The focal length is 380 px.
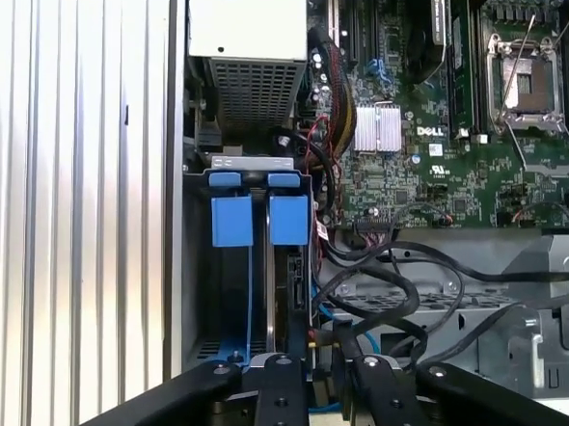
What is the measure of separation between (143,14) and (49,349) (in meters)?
0.318

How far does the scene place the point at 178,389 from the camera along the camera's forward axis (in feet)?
0.309

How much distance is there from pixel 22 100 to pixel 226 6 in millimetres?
249

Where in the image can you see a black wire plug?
(323, 344)

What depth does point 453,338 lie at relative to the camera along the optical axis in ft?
0.865

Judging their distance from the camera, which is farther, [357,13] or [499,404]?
[357,13]

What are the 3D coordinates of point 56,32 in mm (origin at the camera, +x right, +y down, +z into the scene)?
(-210, -167, 355)

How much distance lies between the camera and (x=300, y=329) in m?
0.201

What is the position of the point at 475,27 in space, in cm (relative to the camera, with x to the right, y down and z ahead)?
(18.6, -18.0, 36.9)

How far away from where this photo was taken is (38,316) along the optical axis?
32.7cm

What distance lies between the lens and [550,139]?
1.212 ft

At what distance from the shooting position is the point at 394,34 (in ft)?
1.191

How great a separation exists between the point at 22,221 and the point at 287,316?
0.268m

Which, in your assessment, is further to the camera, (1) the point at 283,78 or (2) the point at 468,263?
(2) the point at 468,263

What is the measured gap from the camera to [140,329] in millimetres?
344

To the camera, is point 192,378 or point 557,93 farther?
point 557,93

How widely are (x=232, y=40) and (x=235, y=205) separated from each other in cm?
8.5

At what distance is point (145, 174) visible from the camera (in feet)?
1.182
